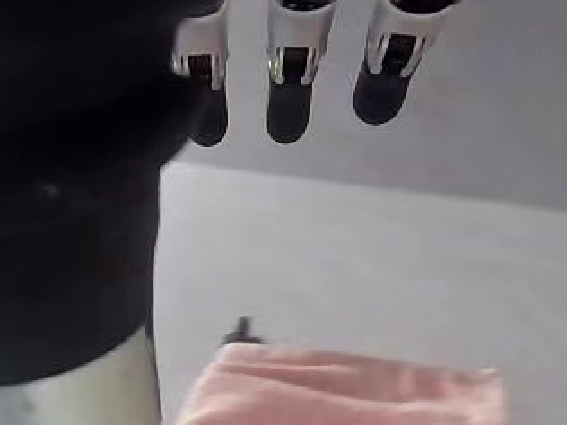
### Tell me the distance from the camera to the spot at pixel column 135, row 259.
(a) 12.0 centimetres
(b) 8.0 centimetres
b

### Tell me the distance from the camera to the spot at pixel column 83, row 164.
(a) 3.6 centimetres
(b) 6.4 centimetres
b

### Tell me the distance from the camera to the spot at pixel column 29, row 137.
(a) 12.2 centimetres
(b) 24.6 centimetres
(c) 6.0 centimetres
c

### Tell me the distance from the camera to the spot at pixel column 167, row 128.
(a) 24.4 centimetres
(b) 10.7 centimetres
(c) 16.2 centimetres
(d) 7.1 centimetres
d

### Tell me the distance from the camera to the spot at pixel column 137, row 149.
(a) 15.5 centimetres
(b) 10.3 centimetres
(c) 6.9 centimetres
c

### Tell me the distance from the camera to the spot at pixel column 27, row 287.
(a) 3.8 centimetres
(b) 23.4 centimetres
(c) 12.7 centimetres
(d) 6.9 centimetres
d

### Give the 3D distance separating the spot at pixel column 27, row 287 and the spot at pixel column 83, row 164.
2.0 centimetres

